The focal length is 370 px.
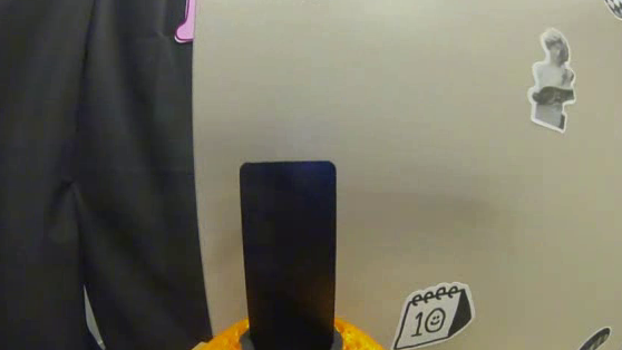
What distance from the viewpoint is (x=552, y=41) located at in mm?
156

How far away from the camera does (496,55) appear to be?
0.155m

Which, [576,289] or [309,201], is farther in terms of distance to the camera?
[576,289]

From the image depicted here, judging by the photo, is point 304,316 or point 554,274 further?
point 554,274

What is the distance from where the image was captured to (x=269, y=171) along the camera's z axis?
0.366 ft

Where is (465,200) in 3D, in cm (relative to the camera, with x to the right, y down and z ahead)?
(7.2, 1.3, 15.6)

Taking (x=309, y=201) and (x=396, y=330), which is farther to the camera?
(x=396, y=330)

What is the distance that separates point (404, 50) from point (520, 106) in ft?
0.229

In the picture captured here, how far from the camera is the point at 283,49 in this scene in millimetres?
144

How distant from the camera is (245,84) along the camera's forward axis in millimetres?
143

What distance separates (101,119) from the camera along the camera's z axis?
0.600m

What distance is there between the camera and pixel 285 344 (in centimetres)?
11.4

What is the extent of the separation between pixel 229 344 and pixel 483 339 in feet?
0.459

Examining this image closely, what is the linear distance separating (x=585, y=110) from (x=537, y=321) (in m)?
0.142

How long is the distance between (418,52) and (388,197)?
76mm

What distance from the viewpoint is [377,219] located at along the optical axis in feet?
0.498

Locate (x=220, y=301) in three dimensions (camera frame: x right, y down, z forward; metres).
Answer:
(-0.038, 0.062, 0.141)

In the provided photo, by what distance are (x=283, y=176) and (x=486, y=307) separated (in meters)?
0.139

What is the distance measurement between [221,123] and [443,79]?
0.101 m

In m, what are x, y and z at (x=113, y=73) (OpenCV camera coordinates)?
(-0.390, -0.231, 0.603)

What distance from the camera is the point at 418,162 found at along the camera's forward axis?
0.496 ft
